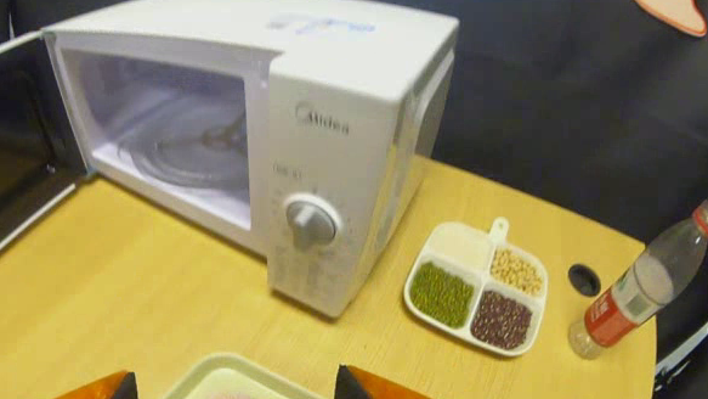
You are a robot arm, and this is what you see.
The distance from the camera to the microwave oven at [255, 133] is 0.27 m.
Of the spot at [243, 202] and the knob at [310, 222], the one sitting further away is the spot at [243, 202].
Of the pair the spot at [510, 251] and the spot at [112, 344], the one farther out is the spot at [510, 251].
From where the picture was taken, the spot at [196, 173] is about 0.43 m away.
